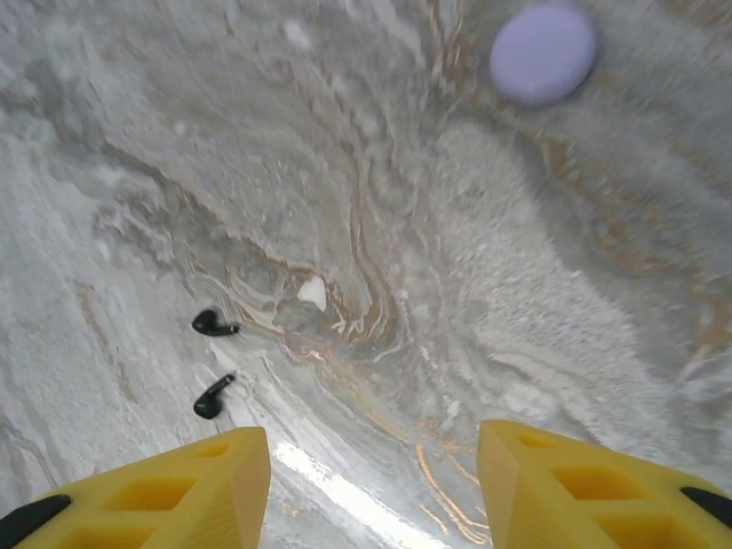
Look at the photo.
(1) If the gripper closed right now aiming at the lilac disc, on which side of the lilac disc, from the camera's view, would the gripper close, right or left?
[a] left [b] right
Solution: a
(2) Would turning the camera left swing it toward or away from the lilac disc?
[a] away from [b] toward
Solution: a
